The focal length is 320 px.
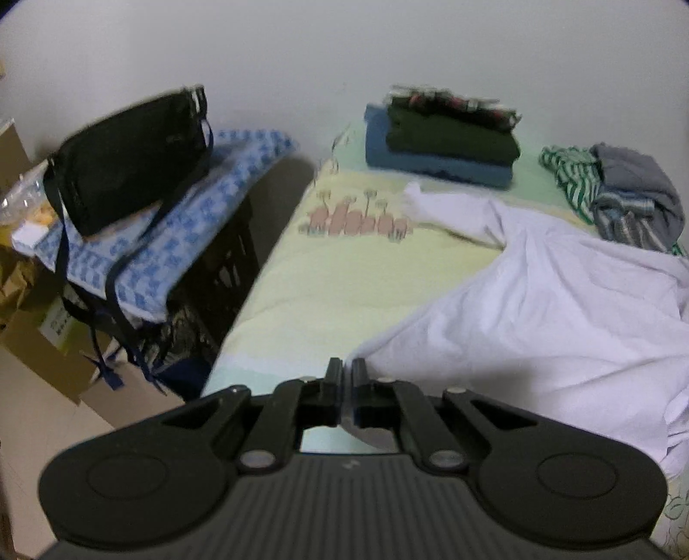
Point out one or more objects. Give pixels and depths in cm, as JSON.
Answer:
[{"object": "wall", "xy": [344, 51], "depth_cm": 51.4}, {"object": "bed", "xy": [344, 276], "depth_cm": 32.0}, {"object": "blue patterned cushion", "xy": [171, 241], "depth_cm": 38.0}]

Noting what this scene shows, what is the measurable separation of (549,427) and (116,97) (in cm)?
103.9

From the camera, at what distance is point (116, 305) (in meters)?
0.355

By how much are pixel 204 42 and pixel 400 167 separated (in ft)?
1.746

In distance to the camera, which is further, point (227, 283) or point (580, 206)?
point (227, 283)

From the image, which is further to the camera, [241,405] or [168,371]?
[168,371]

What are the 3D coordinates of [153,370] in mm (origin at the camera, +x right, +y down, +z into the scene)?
(-484, 225, 688)

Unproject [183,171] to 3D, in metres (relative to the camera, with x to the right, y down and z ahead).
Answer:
(-0.248, -0.166, 0.432)

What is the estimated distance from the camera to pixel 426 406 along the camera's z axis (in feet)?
0.268

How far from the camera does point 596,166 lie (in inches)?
16.98

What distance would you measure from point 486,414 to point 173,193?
470mm

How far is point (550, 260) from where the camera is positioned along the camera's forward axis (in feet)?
0.930

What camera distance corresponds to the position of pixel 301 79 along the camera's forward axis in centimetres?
57.0

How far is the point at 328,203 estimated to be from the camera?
406mm

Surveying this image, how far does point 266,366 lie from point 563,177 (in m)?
0.551

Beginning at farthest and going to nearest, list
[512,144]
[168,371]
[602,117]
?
1. [168,371]
2. [602,117]
3. [512,144]

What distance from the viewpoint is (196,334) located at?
69.7cm

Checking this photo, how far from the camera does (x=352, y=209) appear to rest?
1.299 ft
